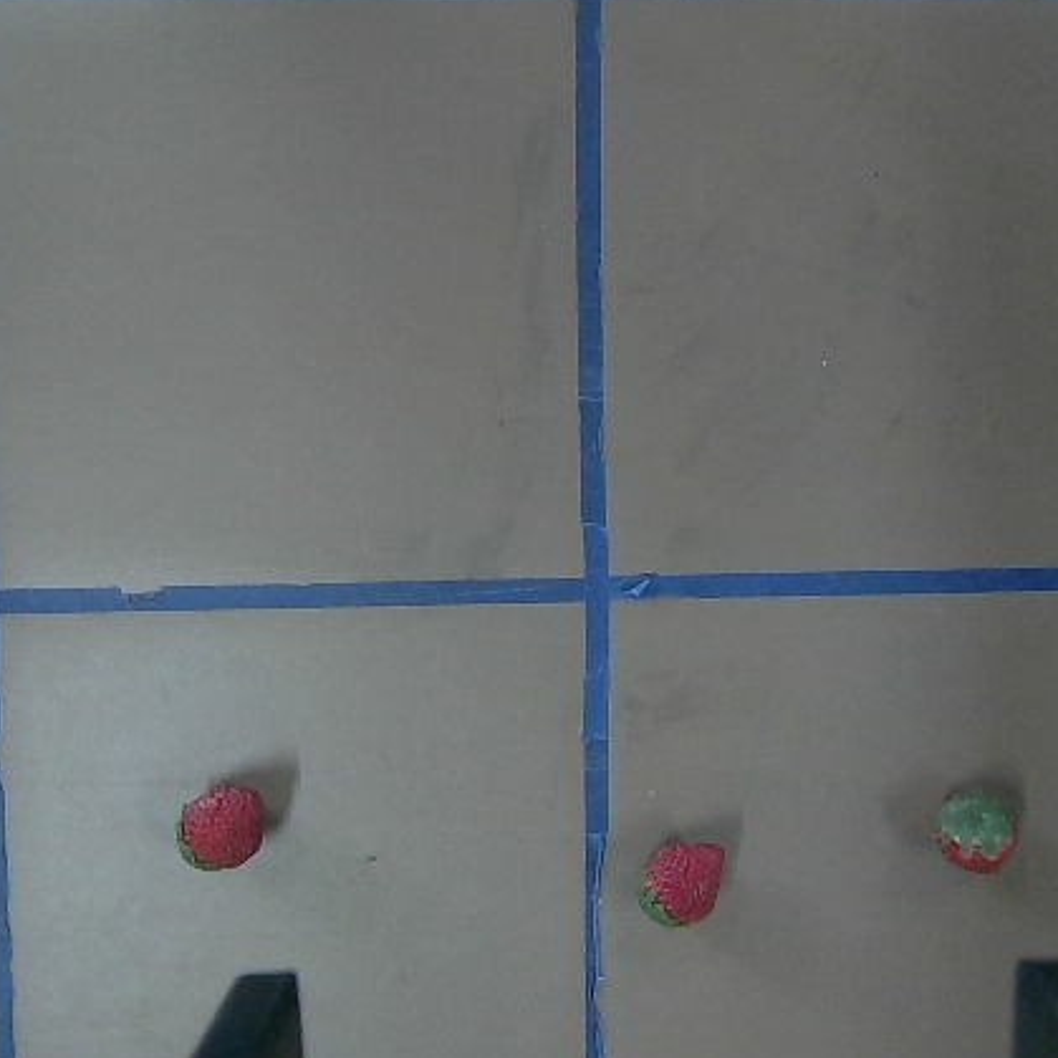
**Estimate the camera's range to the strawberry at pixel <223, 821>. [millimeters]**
447mm

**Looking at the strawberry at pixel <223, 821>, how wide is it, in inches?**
1.3in

